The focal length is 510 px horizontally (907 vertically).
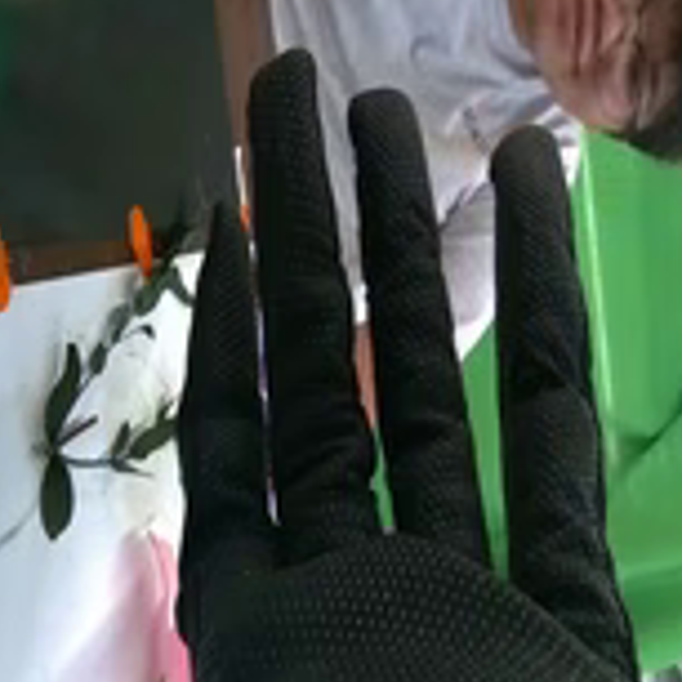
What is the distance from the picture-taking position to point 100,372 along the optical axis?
0.684 feet

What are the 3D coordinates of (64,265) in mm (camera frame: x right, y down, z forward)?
(-102, -16, 199)

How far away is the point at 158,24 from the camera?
28.0 cm

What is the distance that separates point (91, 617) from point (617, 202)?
1.40 m

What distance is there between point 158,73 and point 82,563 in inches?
5.89

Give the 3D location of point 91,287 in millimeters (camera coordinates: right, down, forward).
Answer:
(-97, -12, 210)

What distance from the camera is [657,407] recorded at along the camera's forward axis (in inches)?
49.80

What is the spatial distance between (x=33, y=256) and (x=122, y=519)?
0.211 ft

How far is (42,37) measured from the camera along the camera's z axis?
7.92 inches

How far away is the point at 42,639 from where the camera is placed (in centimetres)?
17.2

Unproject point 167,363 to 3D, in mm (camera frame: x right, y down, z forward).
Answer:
(-81, 6, 250)

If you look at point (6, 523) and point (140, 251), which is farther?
point (140, 251)

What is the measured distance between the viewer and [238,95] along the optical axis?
377 mm

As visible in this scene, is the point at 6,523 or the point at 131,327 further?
the point at 131,327

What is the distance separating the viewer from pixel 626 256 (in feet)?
4.20

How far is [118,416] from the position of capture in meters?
0.21

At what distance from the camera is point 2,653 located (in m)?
0.16

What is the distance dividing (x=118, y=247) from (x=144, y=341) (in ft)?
0.08

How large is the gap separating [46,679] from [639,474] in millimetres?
1421

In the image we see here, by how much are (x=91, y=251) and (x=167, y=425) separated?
56mm
